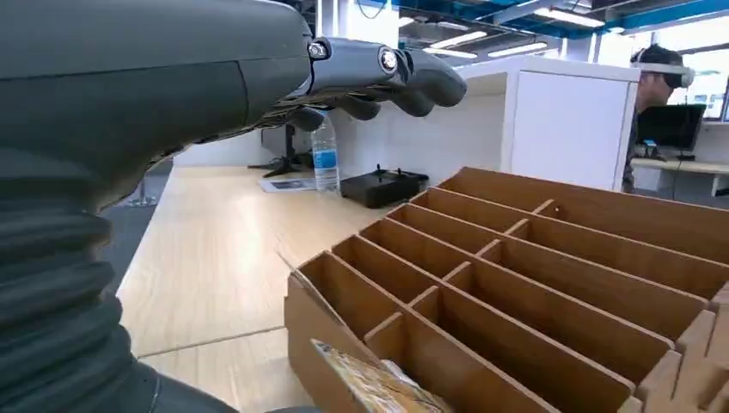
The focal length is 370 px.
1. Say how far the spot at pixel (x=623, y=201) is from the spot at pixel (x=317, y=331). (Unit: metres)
0.193 m.
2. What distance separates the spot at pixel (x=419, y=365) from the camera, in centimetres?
18.7 cm.
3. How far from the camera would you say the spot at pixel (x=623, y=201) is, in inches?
8.2 in.
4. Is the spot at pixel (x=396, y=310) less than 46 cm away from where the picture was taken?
Yep.
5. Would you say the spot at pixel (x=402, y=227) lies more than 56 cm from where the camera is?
Nope.
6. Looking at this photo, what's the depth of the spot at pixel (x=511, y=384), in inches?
5.5 in.
